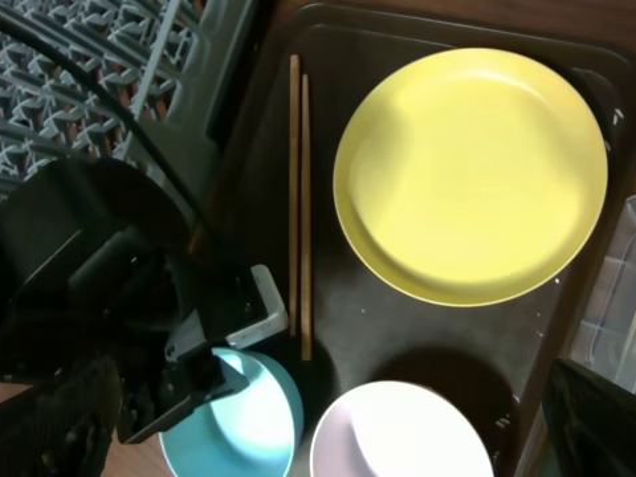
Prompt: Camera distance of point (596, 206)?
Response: Looks like 10.8 in.

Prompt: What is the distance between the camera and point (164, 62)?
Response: 12.5 in, roughly.

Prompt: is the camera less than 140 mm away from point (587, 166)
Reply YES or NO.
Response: NO

